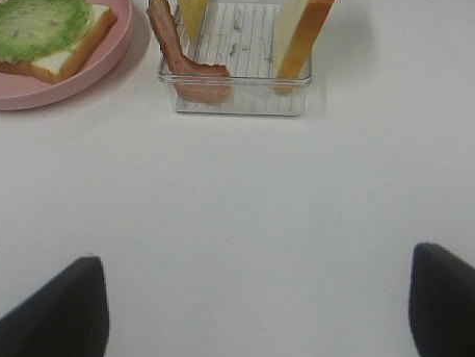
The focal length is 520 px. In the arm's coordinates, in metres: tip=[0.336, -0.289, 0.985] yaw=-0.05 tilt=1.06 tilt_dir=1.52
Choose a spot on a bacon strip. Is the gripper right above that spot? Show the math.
Bacon strip: at (212, 94)
Where the gripper would land: below the image
Error right in the image ≈ -0.025 m
Error up in the image ≈ 0.276 m
Image right, in the arm's axes = (cos(yaw), sin(yaw)) = (cos(-0.05), sin(-0.05)) = (0.999, -0.050)
Image up, in the arm's axes = (-sin(yaw), cos(yaw)) = (0.050, 0.999)
Move = error right × image right + error up × image up = -0.025 × (0.999, -0.050) + 0.276 × (0.050, 0.999) = (-0.011, 0.277) m
Goal = tip + move = (0.336, -0.289) + (-0.011, 0.277) = (0.325, -0.012) m
Distance to move = √((-0.011)² + 0.277²) = 0.277 m
Lined up (within 0.02 m)? 0.277 ≥ 0.02, so no
